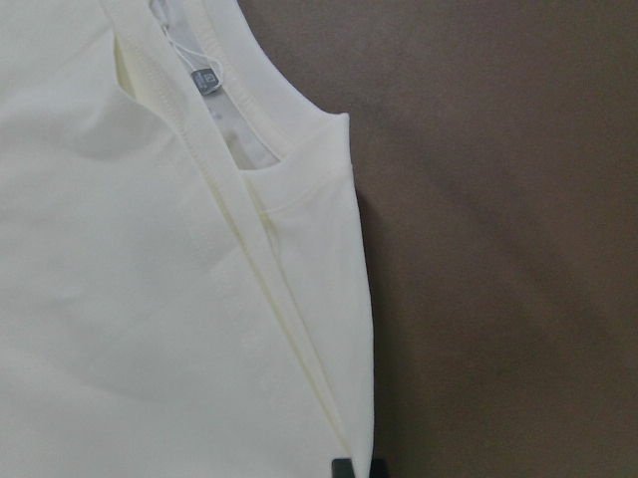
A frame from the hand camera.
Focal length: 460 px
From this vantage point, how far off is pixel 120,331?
23.7 cm

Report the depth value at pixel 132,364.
23.3 cm

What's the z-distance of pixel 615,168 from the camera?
19.8 cm

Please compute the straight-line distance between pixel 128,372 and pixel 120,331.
2.2 cm

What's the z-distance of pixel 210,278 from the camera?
22.9 cm

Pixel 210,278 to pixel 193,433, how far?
7.4 cm

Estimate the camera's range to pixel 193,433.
22.0 cm

